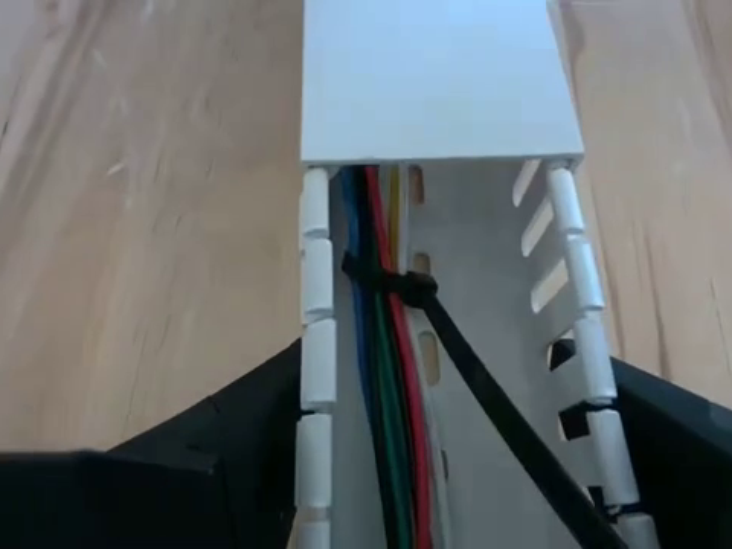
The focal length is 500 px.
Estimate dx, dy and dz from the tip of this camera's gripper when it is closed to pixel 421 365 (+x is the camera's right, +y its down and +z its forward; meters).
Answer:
(0.000, 0.001, 0.007)

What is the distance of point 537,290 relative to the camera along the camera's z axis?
0.126 metres

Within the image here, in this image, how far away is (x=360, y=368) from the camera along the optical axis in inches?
4.53

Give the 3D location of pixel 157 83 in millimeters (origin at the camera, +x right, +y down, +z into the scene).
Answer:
(-66, -61, 159)

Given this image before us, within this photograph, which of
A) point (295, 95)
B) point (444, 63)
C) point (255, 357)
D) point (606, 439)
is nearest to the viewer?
point (606, 439)

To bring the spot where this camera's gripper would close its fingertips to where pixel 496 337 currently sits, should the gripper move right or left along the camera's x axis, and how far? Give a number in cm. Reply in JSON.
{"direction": "right", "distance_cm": 1.9}

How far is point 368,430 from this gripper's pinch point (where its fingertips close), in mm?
20

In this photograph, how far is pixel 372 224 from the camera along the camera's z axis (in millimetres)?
121

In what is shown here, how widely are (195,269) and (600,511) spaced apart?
10.7 cm

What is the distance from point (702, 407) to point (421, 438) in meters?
0.055

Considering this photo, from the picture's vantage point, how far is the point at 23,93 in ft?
0.516

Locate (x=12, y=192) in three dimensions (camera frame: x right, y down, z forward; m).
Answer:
(-0.100, -0.023, 0.143)

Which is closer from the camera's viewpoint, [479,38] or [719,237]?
[479,38]

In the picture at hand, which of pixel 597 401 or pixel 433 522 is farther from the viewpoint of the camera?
pixel 433 522

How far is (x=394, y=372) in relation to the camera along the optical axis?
0.371 ft

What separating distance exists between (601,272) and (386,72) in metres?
0.079

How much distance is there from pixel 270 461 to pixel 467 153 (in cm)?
6.0

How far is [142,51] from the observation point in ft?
0.538

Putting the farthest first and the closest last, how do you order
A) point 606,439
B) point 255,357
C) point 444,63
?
point 255,357 → point 444,63 → point 606,439

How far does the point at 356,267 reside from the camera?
0.388ft

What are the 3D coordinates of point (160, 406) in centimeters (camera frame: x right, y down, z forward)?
(-4.9, 3.1, 11.8)

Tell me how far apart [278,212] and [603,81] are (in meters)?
0.112

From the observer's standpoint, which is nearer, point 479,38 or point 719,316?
point 479,38

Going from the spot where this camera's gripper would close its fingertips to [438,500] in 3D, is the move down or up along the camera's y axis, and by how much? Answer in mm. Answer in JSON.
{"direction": "down", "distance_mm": 29}

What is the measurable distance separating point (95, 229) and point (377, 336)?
84 millimetres

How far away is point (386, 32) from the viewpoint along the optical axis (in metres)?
0.099

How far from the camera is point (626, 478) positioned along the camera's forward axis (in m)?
0.070
